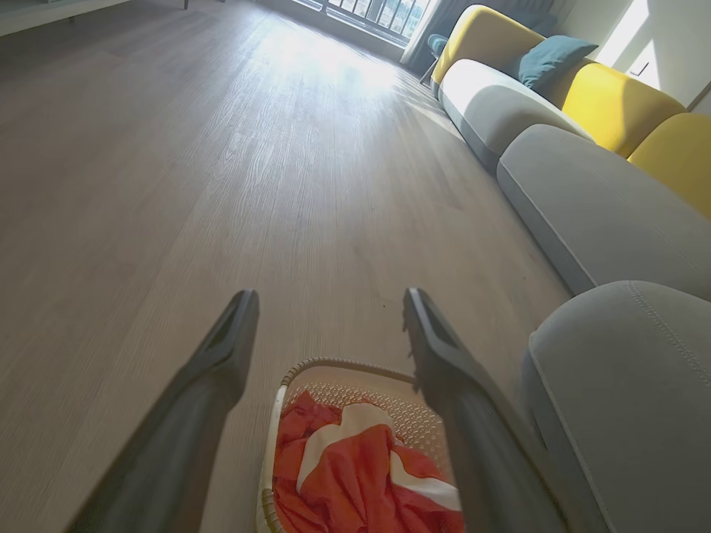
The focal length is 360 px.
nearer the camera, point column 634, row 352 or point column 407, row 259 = point column 634, row 352
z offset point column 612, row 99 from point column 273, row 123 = 482 millimeters
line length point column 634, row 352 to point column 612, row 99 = 1835 millimeters
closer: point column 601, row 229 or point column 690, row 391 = point column 690, row 391
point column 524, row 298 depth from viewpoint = 1132 millimeters
